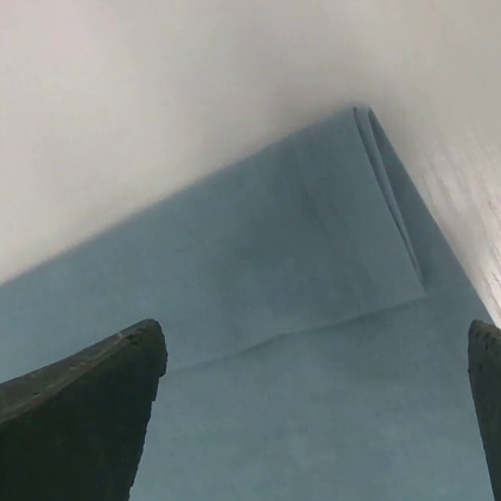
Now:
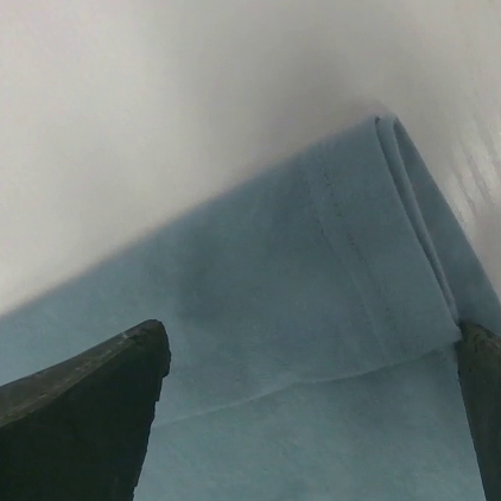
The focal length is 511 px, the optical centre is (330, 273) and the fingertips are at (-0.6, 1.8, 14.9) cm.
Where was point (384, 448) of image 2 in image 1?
[357, 391]
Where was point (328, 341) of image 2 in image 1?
[312, 295]
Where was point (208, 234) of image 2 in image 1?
[206, 204]
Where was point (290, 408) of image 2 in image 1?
[275, 357]
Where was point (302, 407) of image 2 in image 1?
[286, 355]
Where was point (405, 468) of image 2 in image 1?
[375, 409]
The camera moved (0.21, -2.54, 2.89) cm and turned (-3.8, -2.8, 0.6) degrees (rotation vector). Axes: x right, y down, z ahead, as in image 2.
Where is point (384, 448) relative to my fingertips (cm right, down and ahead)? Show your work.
Match in image 1: (357, 391)
Lens distortion: small
Without the rotation = (357, 391) rotated by (3.8, 2.8, -0.6) degrees = (383, 356)
Parallax in y = 356 - 448 = -92 px
Pixels from centre = 356 - 273 = 83 px
Depth = (focal length × move down - pixels from centre × move ahead) / parallax = (511 × (-2.54) - 83 × 2.89) / (-92) = (-1297.94 - 239.87) / (-92) = -1537.81 / (-92) = 16.7 cm
Right of the camera = (x - centre x) × depth / focal length = (384 - 330) × 16.7 / 511 = 1.8 cm
Down from the camera = (y - centre y) × depth / focal length = (448 - 273) × 16.7 / 511 = 5.7 cm
From the fingertips = (right, down, depth) - fingertips = (1.8, 5.7, 16.7) - (-0.6, 1.8, 14.9) = (2.4, 3.9, 1.8) cm
If I closed now, would that point be between the fingertips? no
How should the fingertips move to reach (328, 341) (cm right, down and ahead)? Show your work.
Match in image 1: (312, 295)
Lens distortion: small
Without the rotation = (312, 295) rotated by (3.8, 2.8, -0.6) degrees = (337, 261)
Parallax in y = 261 - 341 = -80 px
Pixels from centre = 261 - 273 = -12 px
Depth = (focal length × move down - pixels from centre × move ahead) / parallax = (511 × (-2.54) - (-12) × 2.89) / (-80) = (-1297.94 - (-34.68)) / (-80) = -1263.26 / (-80) = 15.8 cm
Right of the camera = (x - centre x) × depth / focal length = (328 - 330) × 15.8 / 511 = -0.1 cm
Down from the camera = (y - centre y) × depth / focal length = (341 - 273) × 15.8 / 511 = 2.1 cm
From the fingertips = (right, down, depth) - fingertips = (-0.1, 2.1, 15.8) - (-0.6, 1.8, 14.9) = (0.5, 0.3, 0.9) cm
If I closed now, would that point be between the fingertips? yes
